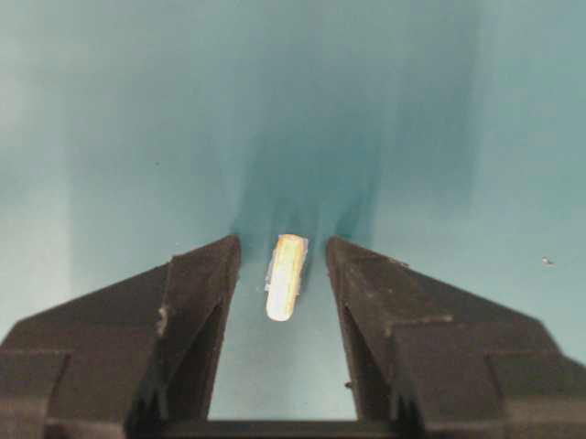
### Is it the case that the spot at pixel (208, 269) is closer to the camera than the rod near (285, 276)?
yes

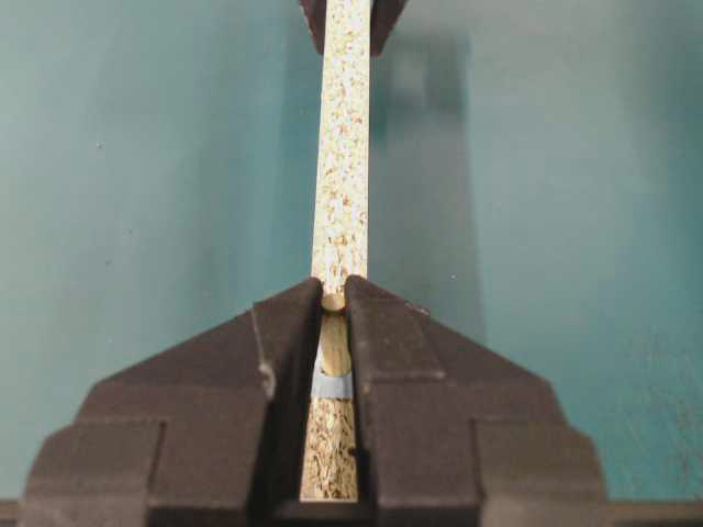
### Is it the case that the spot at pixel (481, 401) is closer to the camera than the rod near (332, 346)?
yes

